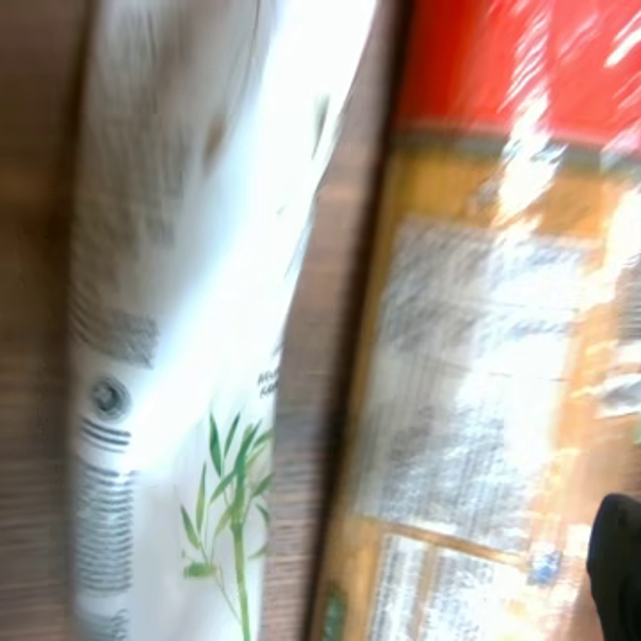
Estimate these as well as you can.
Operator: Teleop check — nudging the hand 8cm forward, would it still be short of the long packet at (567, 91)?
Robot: no
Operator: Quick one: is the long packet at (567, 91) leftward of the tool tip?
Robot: no
